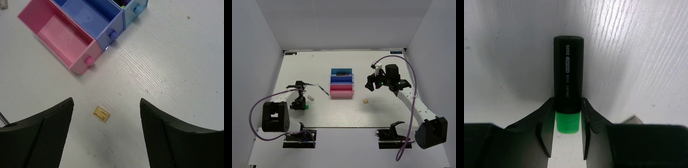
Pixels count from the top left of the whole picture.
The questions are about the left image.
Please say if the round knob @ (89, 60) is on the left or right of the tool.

Left.

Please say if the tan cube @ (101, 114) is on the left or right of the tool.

Left.

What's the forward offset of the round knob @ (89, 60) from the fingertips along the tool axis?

5.5 inches.

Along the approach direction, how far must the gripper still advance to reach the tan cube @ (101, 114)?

2.4 inches.

